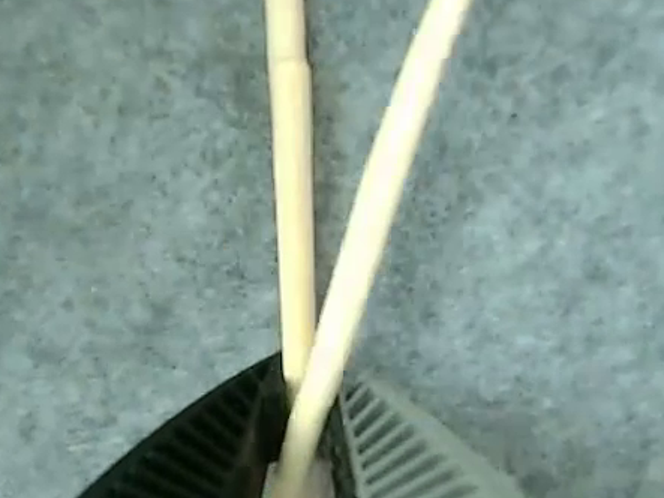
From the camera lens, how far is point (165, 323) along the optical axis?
127 mm

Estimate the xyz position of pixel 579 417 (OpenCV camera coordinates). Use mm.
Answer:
(45, 31, 125)

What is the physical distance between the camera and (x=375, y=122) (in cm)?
11.5

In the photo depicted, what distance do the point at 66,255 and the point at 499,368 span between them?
81 millimetres

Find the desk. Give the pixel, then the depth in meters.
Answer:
(619, 215), 0.112 meters

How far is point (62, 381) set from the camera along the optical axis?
0.131 m

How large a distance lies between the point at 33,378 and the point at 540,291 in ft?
0.315

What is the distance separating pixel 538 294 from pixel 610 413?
2.6 cm

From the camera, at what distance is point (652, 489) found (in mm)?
116

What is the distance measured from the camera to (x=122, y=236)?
0.397 ft

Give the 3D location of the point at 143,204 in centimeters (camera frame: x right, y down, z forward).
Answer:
(-3.3, -0.8, 11.9)

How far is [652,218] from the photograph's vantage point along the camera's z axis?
11.2 cm

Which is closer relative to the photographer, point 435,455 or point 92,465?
point 435,455

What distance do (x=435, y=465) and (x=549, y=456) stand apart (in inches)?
1.41

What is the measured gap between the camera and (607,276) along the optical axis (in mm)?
116

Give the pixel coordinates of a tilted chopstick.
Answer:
[379, 185]

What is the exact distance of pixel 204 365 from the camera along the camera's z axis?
0.428 feet

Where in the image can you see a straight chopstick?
[287, 170]
